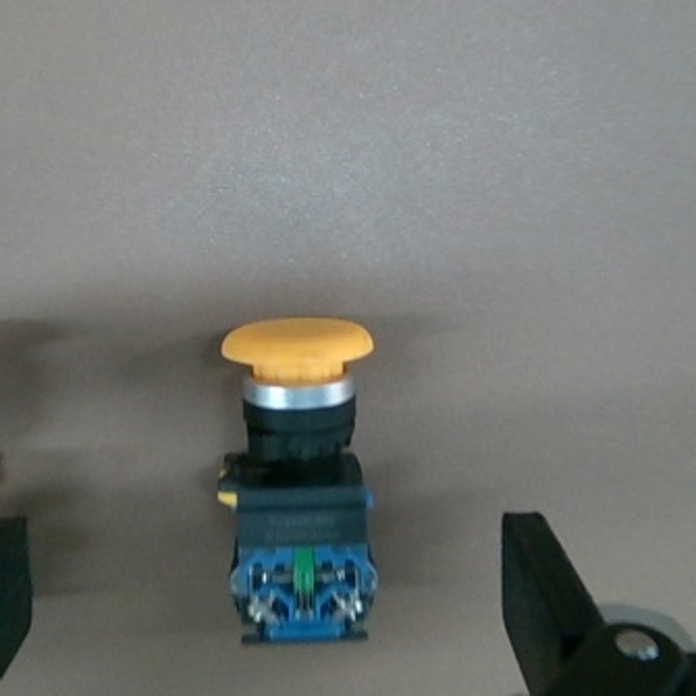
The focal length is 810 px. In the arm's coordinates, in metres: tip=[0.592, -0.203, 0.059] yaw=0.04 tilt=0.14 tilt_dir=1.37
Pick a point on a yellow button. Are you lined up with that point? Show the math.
Yellow button: pixel (298, 462)
Where the gripper would land: (269, 475)
Gap right in the picture ≈ 0.007 m
Gap up in the picture ≈ 0.003 m
Picture right, in the arm's axes = (cos(yaw), sin(yaw)) = (cos(0.04), sin(0.04)) = (0.999, 0.040)
Picture up, in the arm's axes = (-sin(yaw), cos(yaw)) = (-0.040, 0.999)
Move = gap right × picture right + gap up × picture up = 0.007 × (0.999, 0.040) + 0.003 × (-0.040, 0.999) = (0.007, 0.003) m
New position = tip + move = (0.592, -0.203) + (0.007, 0.003) = (0.599, -0.200) m
Distance to move = √(0.007² + 0.003²) = 0.008 m
Lined up (within 0.02 m)? 0.008 < 0.02, so yes
